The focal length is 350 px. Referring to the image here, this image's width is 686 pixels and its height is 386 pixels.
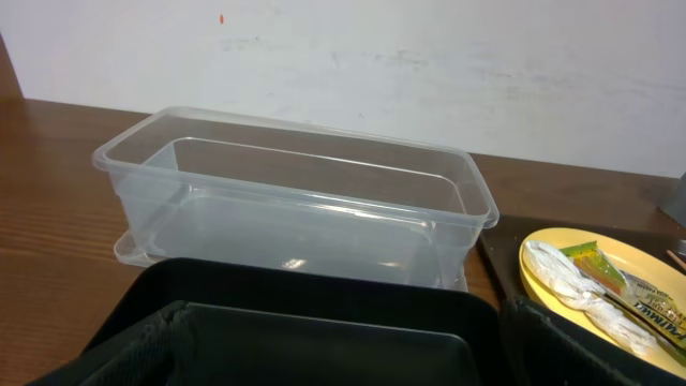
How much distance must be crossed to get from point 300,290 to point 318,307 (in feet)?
0.07

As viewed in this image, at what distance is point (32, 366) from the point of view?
0.745 ft

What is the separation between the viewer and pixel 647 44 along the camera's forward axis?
0.52 metres

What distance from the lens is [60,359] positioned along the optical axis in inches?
9.15

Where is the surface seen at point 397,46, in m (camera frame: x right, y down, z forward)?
(0.079, -0.225, 0.532)

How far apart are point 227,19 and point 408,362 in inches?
20.33

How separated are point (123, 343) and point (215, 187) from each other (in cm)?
19.1

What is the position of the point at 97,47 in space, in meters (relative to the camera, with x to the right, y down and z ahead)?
(-0.394, -0.231, 0.545)

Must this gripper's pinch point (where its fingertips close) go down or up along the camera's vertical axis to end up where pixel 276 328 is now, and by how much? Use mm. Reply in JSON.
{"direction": "down", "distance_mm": 71}

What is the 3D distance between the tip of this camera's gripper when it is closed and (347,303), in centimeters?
18.9

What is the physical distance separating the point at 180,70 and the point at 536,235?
1.853 ft

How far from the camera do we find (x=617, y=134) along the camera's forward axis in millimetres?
593

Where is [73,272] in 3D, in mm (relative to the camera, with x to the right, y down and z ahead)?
(-233, 68, 295)

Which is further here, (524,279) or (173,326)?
(524,279)

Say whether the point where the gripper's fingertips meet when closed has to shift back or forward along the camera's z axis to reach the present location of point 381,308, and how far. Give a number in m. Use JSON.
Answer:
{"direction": "forward", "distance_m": 0.182}

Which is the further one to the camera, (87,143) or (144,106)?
(144,106)

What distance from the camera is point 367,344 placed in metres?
0.27

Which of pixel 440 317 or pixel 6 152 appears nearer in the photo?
pixel 440 317

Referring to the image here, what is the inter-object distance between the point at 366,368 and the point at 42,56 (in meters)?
0.68

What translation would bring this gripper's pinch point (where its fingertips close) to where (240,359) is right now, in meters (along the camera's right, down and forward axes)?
(-0.074, 0.084, 0.150)

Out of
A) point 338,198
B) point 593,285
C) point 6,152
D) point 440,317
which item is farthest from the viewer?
point 6,152

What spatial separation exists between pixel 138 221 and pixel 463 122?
49.9 centimetres

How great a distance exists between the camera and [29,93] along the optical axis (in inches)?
23.13

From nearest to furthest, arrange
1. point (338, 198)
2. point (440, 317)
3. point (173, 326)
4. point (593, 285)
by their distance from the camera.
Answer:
point (173, 326) → point (338, 198) → point (440, 317) → point (593, 285)

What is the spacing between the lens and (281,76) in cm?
55.8

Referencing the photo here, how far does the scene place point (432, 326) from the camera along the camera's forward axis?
0.927 feet

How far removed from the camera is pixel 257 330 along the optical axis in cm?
26.7
